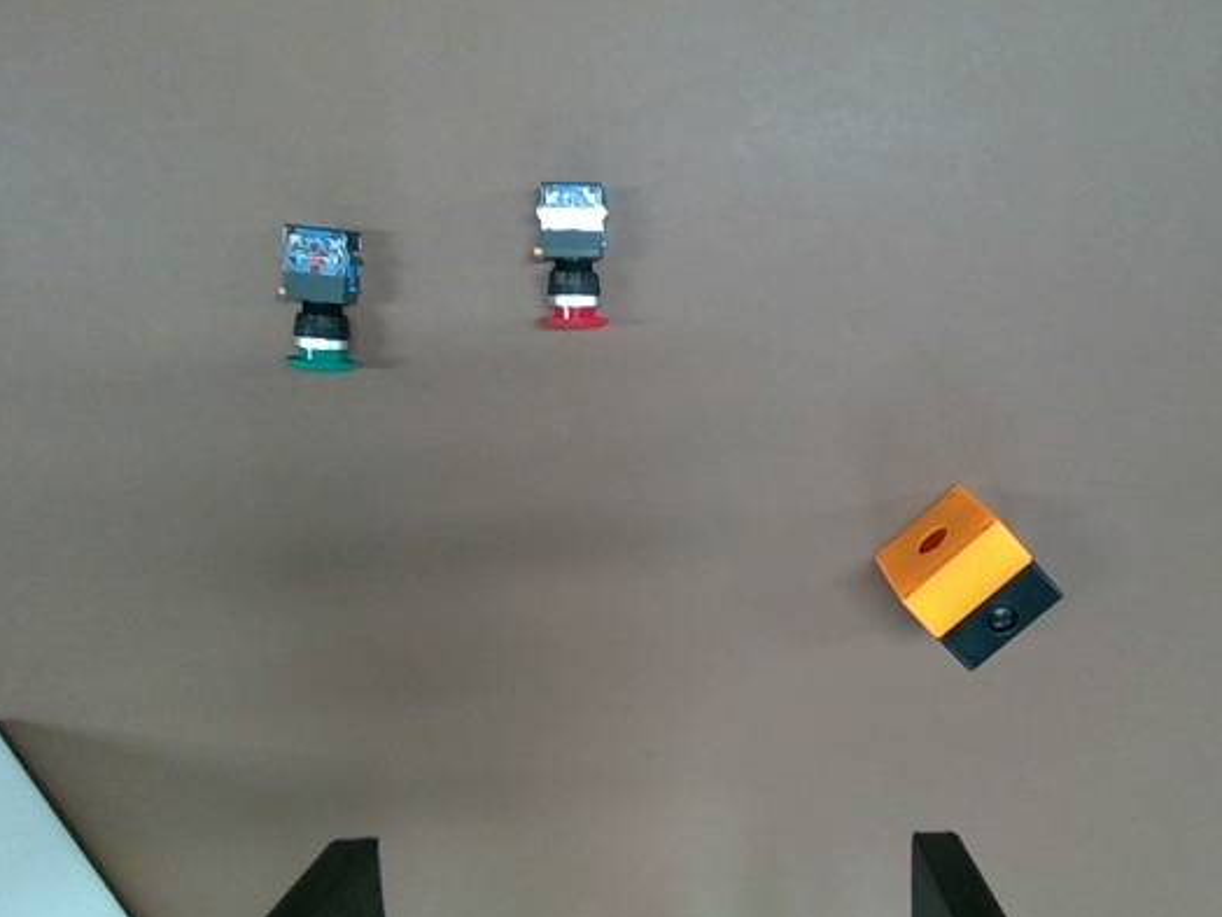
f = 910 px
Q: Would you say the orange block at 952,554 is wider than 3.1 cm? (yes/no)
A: yes
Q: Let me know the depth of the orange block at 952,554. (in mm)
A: 519 mm
